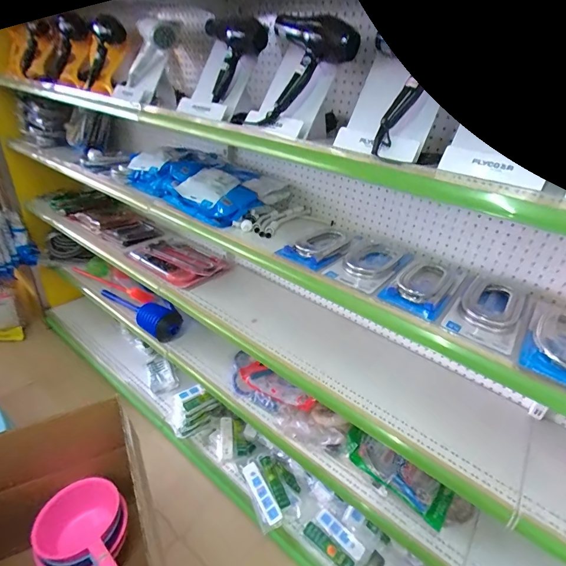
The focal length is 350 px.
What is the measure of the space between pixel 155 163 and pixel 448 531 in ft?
5.126

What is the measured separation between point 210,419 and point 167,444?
1.125 feet

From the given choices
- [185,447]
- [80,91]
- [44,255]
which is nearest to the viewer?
[80,91]

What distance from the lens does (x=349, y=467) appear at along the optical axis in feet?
3.705

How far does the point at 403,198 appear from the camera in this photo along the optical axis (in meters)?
1.030

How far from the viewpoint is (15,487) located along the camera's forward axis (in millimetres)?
859

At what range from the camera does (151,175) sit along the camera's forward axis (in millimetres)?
1318

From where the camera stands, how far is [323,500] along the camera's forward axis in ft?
4.854

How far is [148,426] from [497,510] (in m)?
1.751

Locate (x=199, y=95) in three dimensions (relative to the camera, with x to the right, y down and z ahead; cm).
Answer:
(-26.2, -58.9, 109.9)

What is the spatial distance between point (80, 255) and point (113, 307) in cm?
64.1

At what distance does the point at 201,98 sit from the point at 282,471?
156.2cm

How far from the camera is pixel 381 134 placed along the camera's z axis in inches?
27.63

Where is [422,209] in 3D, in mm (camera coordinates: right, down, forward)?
(401, -213, 1005)

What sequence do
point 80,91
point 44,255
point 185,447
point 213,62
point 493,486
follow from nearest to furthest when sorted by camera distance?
point 493,486 < point 213,62 < point 80,91 < point 185,447 < point 44,255

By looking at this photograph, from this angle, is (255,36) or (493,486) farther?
(255,36)

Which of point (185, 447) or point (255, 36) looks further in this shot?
point (185, 447)

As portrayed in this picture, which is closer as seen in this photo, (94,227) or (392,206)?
(392,206)

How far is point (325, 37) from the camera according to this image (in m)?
0.777

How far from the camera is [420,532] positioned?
1.044 m

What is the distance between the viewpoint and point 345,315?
4.462 ft

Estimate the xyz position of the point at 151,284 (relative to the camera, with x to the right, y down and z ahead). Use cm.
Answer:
(-54.8, 0.6, 146.0)

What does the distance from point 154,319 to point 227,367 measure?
0.432m
